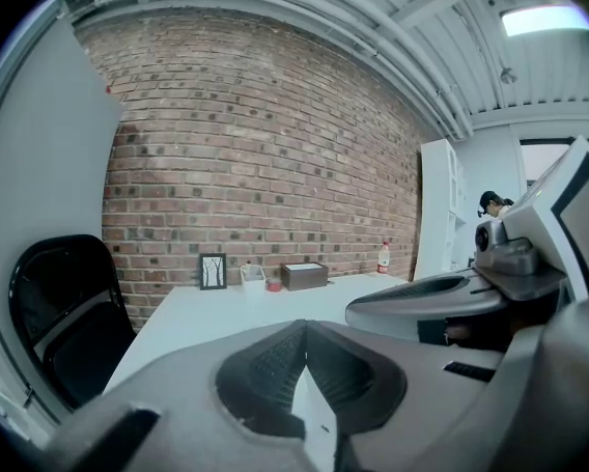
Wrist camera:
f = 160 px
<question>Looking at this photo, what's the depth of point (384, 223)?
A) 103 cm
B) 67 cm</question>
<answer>A)</answer>
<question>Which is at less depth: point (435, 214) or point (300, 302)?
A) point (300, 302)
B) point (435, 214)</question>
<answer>A)</answer>
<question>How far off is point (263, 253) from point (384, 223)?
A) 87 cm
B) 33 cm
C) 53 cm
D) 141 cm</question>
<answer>A)</answer>
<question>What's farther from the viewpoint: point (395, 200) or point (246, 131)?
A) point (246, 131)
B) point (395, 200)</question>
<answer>B)</answer>
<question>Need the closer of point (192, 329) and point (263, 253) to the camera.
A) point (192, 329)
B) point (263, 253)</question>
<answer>A)</answer>
